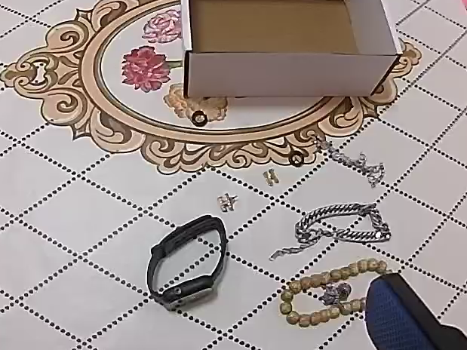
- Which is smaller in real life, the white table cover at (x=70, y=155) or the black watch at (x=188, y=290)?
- the black watch
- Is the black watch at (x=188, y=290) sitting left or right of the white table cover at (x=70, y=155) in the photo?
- right
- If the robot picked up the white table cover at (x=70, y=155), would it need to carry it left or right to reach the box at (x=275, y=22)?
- right
